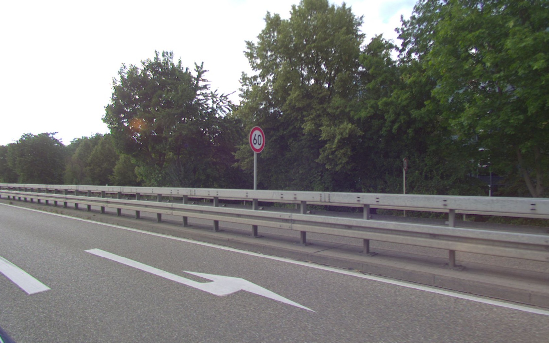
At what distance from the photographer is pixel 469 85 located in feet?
46.9

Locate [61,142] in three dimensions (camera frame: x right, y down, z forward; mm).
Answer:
(-41054, -5457, 61874)

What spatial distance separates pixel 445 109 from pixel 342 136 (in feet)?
15.2

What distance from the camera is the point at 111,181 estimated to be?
56.9 metres

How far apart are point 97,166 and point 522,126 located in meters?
65.9

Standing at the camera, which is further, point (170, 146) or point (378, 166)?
point (170, 146)

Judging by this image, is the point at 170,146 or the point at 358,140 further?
the point at 170,146

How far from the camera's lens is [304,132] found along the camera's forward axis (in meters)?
17.9

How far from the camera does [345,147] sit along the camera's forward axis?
1734 cm

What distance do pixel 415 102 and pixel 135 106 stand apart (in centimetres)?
2357

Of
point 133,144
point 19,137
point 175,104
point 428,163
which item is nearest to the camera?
point 428,163

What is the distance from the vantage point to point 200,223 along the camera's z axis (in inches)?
463

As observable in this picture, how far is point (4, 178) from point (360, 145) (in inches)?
3050

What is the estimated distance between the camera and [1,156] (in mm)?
64847

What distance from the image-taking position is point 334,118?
18244 mm

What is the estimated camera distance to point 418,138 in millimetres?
17170

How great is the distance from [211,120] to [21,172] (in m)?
43.8

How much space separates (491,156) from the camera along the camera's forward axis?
16.0m

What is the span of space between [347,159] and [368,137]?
1604 millimetres

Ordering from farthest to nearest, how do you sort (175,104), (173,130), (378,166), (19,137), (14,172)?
(14,172), (19,137), (175,104), (173,130), (378,166)

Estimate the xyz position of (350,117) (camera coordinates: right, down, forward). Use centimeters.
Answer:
(406, -283, 1787)

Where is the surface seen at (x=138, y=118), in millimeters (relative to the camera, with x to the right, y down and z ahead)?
(-11096, -4219, 26404)
